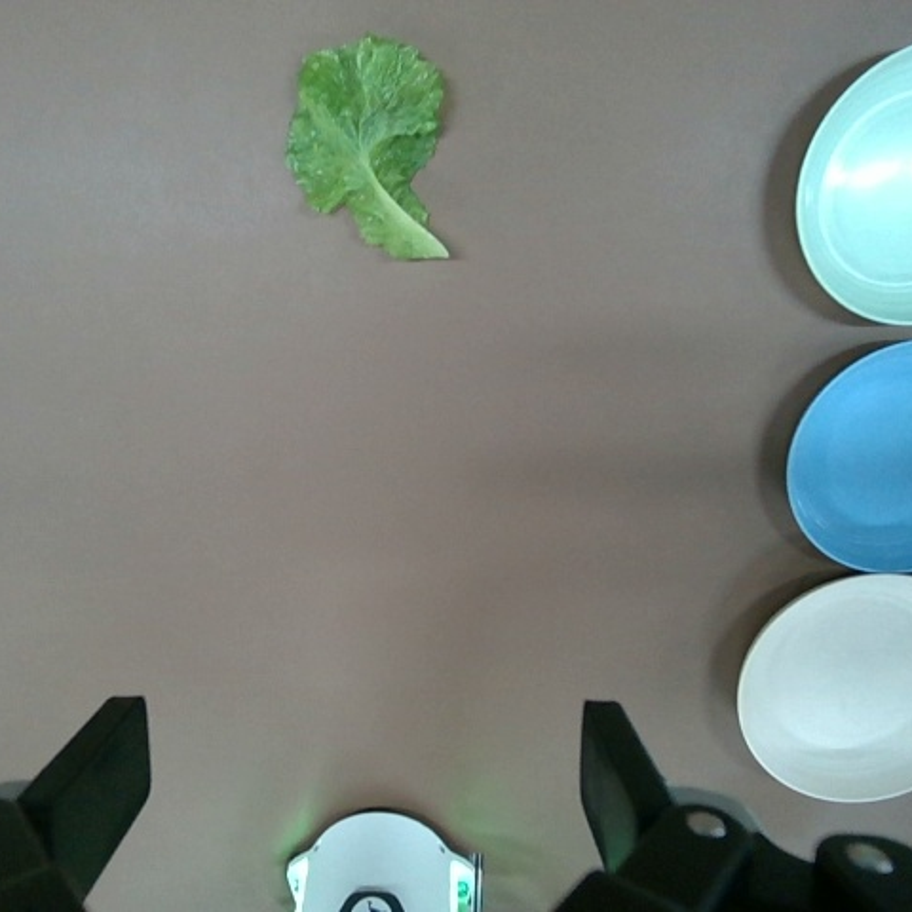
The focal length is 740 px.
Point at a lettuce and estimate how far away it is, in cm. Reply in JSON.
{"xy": [367, 141], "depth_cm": 54.6}
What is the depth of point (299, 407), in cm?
61.6
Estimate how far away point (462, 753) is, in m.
0.71
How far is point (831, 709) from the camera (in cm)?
68.1
